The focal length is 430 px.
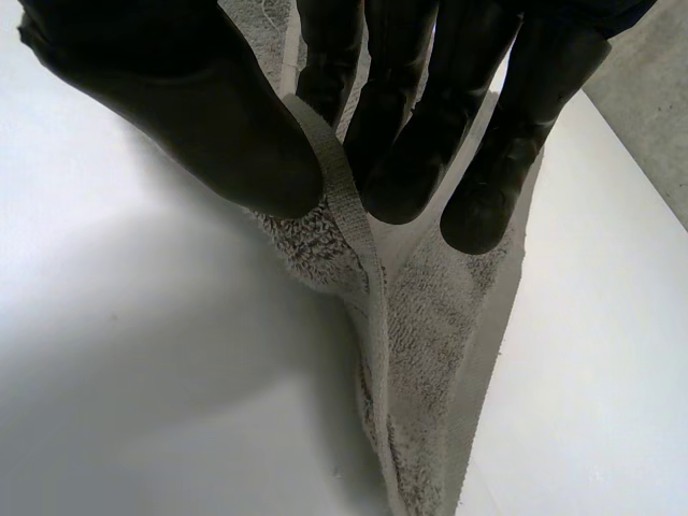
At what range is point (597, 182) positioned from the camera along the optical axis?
0.474 metres

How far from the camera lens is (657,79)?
0.550 m

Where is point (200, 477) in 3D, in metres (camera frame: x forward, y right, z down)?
(0.151, -0.050, 0.080)

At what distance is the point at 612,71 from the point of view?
1.924 feet

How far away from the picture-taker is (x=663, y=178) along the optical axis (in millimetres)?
563

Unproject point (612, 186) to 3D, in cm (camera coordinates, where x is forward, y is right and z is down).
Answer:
(49.0, 31.7, -7.9)

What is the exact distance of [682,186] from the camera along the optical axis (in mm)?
550

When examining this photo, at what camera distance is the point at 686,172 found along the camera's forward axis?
0.544m

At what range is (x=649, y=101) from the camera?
56.0cm

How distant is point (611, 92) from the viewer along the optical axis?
1.942 feet

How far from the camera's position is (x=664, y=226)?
0.513 metres
